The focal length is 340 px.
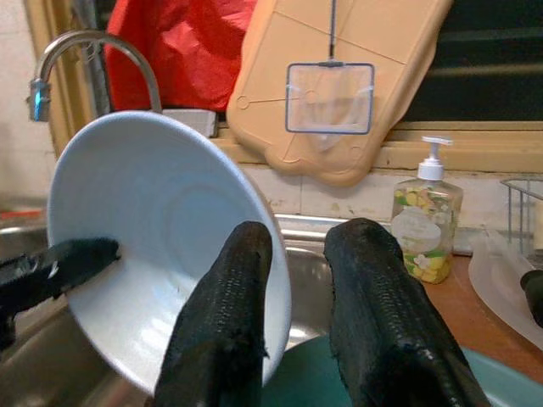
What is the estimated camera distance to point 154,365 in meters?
0.20

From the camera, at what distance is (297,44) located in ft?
1.72

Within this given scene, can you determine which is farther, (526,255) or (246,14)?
(246,14)

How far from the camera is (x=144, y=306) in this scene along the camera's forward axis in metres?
0.24

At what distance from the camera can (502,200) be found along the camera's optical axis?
501 mm

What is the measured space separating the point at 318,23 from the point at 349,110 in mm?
142

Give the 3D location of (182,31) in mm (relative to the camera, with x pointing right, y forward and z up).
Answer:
(-156, 608, 298)

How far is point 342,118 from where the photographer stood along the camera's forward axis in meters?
0.50

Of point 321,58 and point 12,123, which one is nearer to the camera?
point 321,58

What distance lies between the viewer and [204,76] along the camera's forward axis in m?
0.62

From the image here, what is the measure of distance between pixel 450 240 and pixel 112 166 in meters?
0.39

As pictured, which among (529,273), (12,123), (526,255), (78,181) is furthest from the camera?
(12,123)

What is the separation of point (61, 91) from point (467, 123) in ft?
2.50

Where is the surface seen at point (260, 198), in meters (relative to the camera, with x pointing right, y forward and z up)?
(-0.004, 0.136, 0.000)

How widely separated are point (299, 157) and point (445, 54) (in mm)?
280

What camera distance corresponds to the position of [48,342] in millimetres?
380

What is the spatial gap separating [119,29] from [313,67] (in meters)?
0.34

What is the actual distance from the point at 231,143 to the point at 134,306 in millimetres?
417

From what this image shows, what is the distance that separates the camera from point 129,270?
24.7cm

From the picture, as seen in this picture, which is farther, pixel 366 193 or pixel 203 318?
pixel 366 193

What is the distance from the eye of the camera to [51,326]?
0.39m

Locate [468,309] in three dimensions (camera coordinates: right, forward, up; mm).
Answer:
(221, 376, -124)

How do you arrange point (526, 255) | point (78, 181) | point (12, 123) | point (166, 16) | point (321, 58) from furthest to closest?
1. point (12, 123)
2. point (166, 16)
3. point (321, 58)
4. point (526, 255)
5. point (78, 181)
